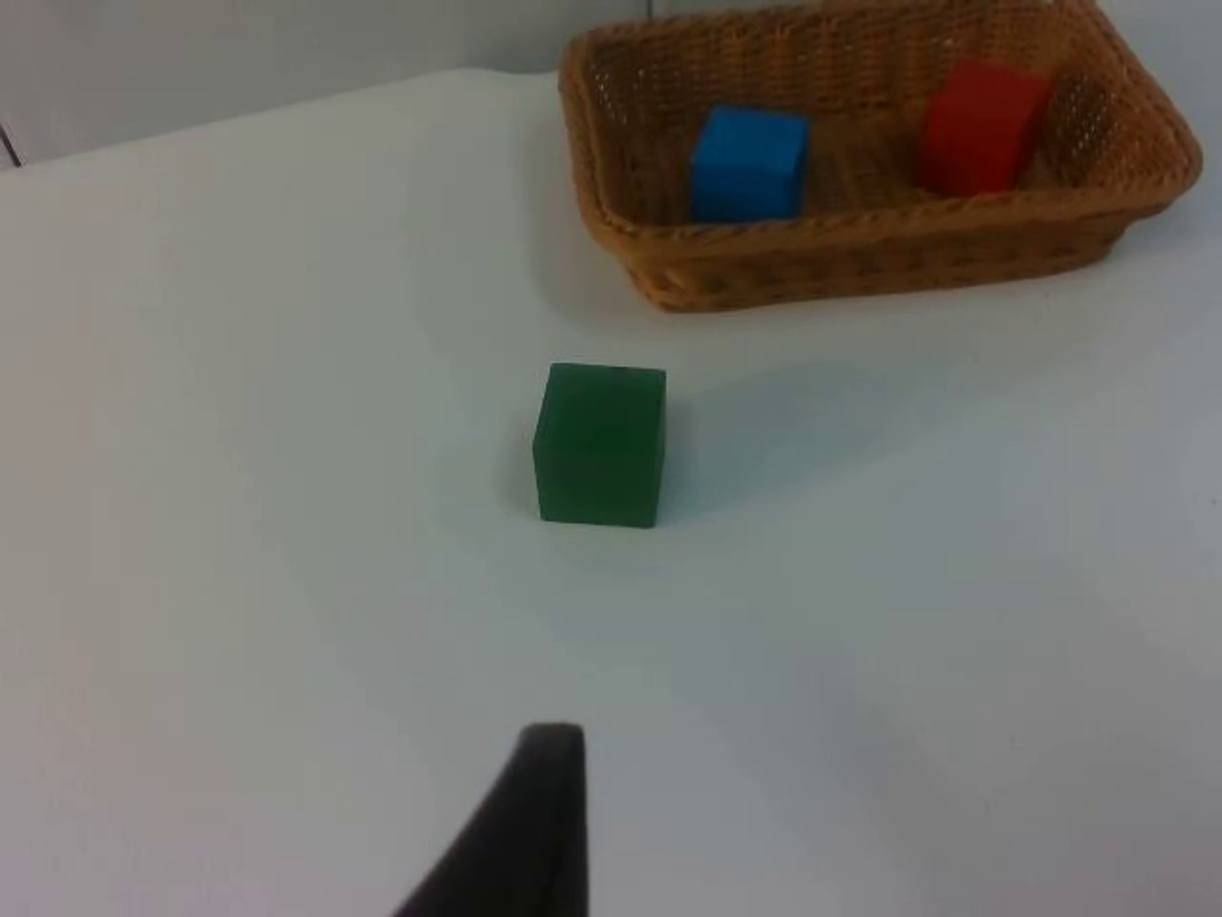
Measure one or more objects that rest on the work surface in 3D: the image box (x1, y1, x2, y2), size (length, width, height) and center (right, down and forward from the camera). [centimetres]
1. green cube: [533, 363, 666, 527]; [5.1, 4.8, 5.0]; [-0.2, -0.3, 49.7] cm

